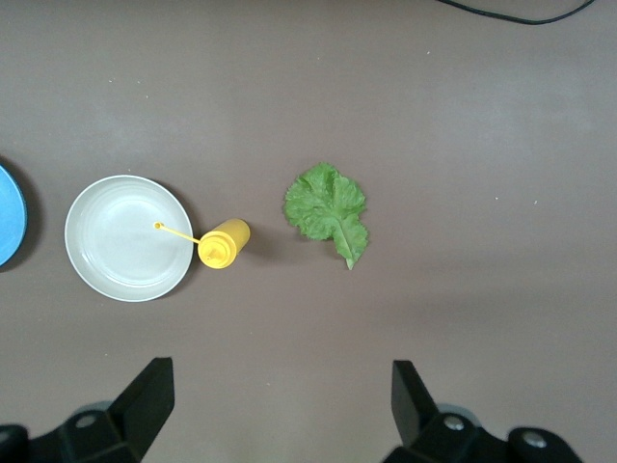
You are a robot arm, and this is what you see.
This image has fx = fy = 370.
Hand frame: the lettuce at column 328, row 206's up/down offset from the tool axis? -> About 5.2 cm up.
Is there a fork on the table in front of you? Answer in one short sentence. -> No, I don't see a fork on the table.
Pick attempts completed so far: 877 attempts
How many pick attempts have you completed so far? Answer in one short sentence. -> I have completed 877 pick attempts so far.
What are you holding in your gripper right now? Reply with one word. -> Nothing
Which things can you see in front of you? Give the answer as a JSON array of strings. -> ["white plate", "yellow squeeze bottle", "green leaf", "blue round object", "black cable"]
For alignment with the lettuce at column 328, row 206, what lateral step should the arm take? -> From here, 4.1 cm to the right.
